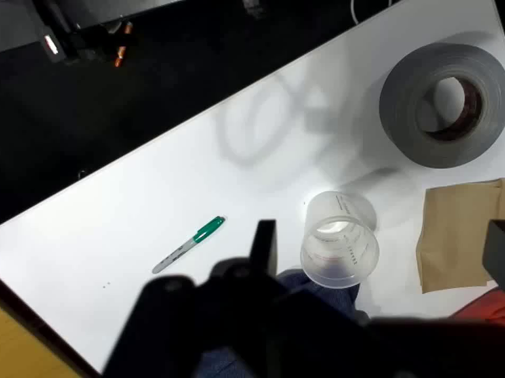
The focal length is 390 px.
The grey tape roll measures 0.16 m across.
The camera sees the grey tape roll at a depth of 0.50 m.
